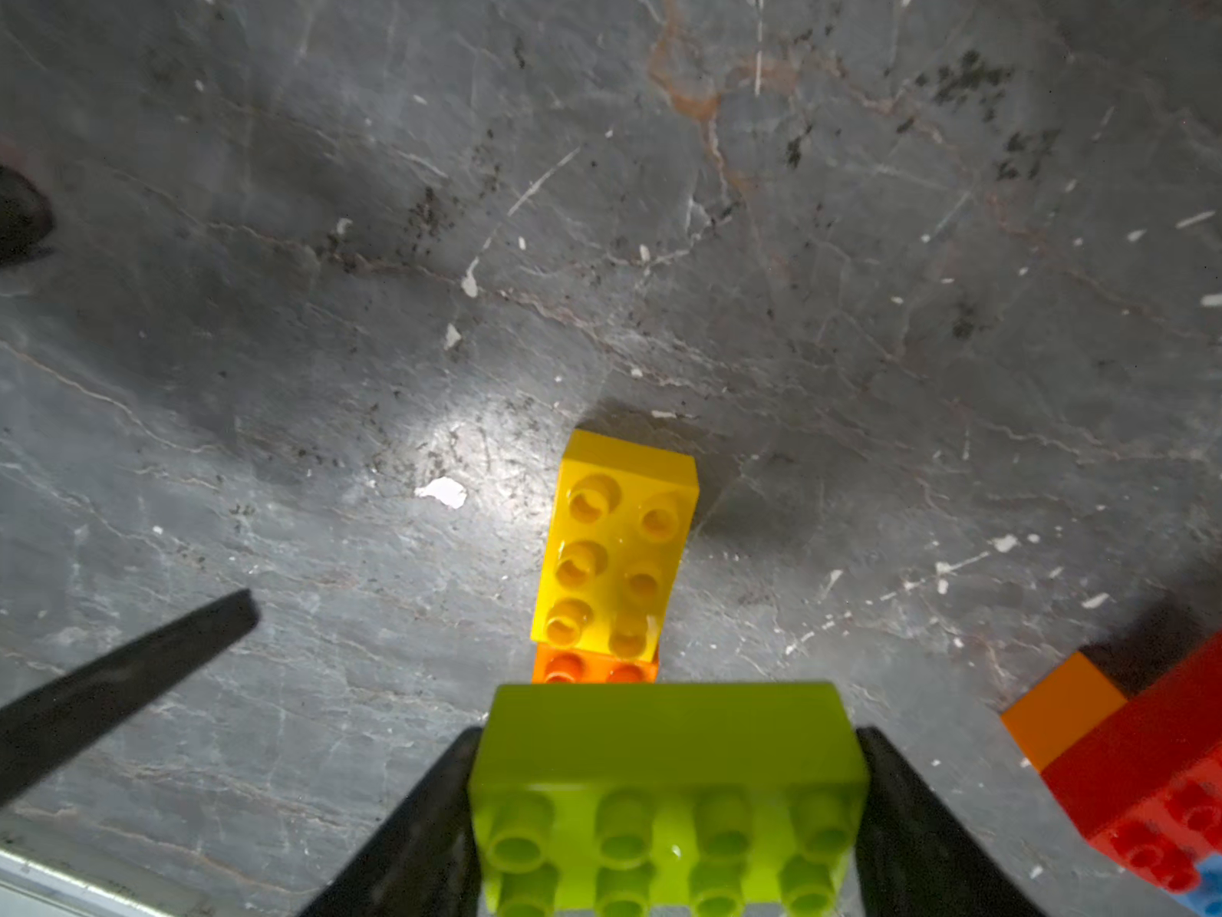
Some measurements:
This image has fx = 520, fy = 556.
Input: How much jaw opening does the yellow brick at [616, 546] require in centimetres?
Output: 3.1
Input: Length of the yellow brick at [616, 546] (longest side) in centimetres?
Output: 5.0
